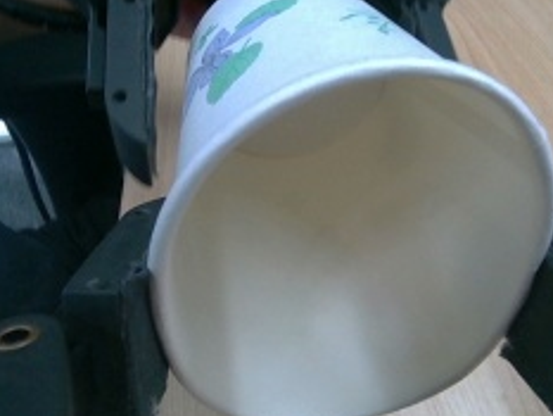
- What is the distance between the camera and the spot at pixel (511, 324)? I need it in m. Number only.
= 0.084
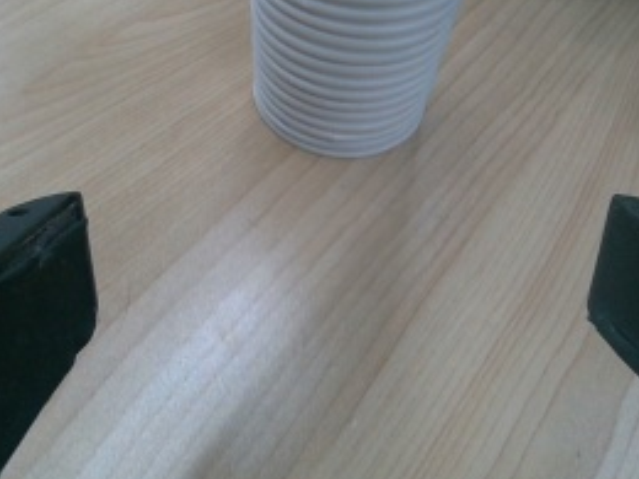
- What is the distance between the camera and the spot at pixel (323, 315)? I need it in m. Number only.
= 0.175
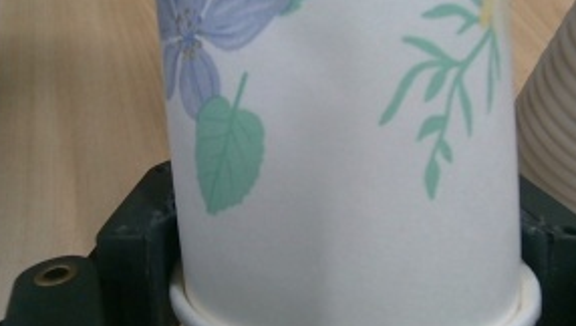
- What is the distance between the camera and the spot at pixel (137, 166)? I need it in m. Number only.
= 0.199
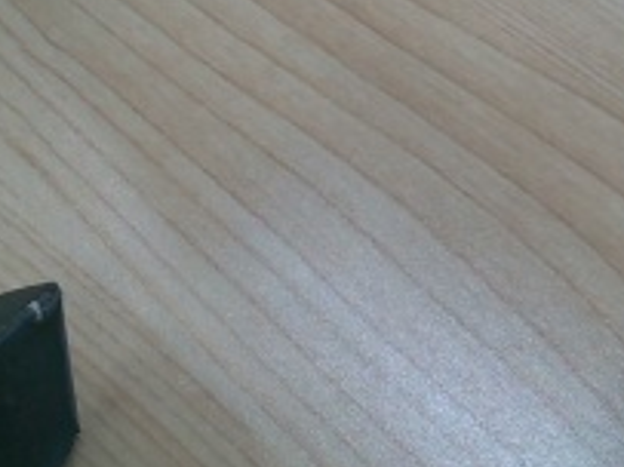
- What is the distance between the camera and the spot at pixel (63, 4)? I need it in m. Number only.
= 0.140
